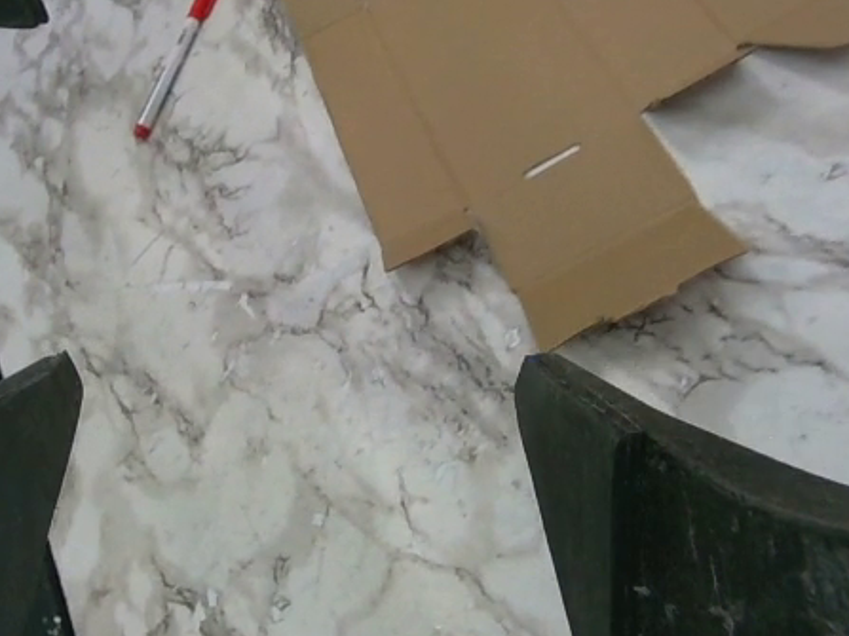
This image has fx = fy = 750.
Project the fingertip-to-cardboard near x=489, y=52 vector onto the approach axis: how long is it, in cm? Answer in JSON.
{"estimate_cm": 27.3}
sideways move needed to align with the cardboard near x=489, y=52, in cm? Answer in JSON. Positive means left.
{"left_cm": -9.8}
